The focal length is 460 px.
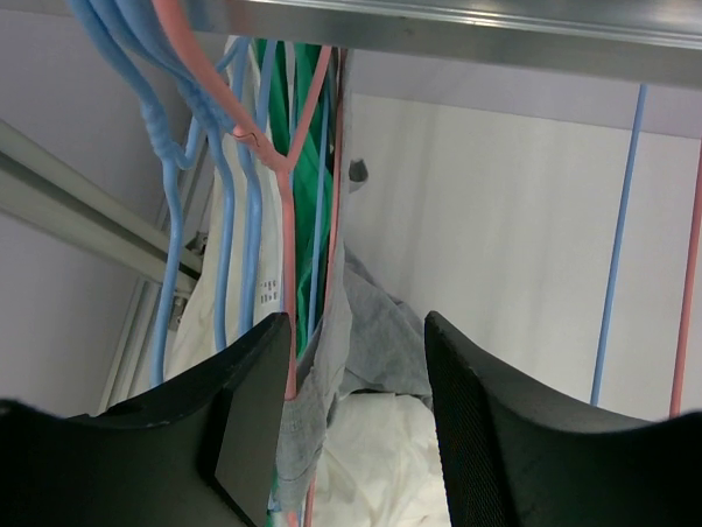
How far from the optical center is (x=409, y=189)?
58.5 centimetres

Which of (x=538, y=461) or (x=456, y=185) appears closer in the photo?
(x=538, y=461)

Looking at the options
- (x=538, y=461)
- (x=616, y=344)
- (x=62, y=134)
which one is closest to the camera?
(x=538, y=461)

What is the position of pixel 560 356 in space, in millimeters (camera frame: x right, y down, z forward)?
(239, 106, 518)

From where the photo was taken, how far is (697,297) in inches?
20.61

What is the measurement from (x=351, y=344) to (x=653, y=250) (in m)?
0.382

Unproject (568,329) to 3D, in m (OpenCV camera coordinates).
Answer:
(0.252, 0.076, 0.525)

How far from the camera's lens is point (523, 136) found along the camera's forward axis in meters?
0.593

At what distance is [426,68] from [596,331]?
0.373 meters

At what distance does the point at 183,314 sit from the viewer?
47.9 centimetres

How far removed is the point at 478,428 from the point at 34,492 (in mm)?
67

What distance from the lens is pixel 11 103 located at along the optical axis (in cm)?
38.0

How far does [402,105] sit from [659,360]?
0.442m

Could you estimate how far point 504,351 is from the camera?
1.716 ft

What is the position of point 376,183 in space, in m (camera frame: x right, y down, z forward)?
(0.032, -0.103, 0.591)

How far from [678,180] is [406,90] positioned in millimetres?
360

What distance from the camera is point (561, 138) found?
1.932 feet

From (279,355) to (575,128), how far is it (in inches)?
23.34

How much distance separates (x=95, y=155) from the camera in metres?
0.492

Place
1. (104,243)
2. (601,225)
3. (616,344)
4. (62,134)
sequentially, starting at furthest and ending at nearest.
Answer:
1. (601,225)
2. (616,344)
3. (62,134)
4. (104,243)

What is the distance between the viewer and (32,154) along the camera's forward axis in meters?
0.253

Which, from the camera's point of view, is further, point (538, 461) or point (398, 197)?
point (398, 197)

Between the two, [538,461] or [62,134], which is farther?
[62,134]
